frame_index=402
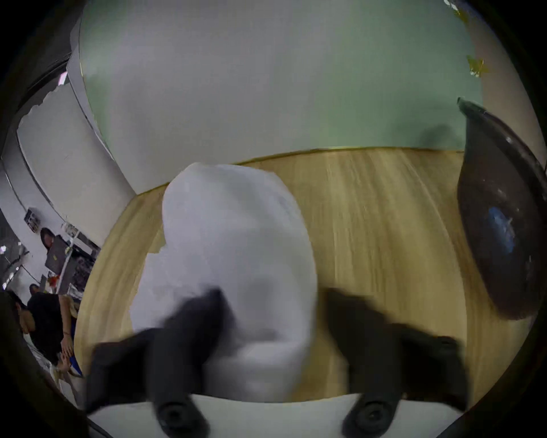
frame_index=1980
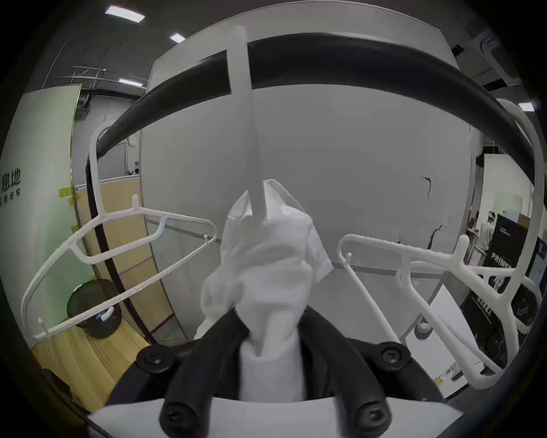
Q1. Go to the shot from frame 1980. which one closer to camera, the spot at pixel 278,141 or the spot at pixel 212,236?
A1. spot at pixel 278,141

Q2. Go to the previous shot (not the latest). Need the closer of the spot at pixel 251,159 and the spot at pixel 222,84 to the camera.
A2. spot at pixel 222,84

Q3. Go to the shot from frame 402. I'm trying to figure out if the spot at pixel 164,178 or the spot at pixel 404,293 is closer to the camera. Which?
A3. spot at pixel 404,293

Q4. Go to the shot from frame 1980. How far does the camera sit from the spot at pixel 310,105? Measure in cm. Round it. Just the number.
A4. 29

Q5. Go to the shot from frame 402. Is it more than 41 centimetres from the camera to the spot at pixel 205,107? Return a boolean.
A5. false

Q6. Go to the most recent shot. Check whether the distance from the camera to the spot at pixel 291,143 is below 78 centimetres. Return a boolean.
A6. true

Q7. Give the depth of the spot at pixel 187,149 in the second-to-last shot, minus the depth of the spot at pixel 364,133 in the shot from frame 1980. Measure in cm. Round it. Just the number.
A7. 7

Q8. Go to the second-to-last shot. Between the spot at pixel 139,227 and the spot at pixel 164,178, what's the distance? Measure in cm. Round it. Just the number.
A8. 17

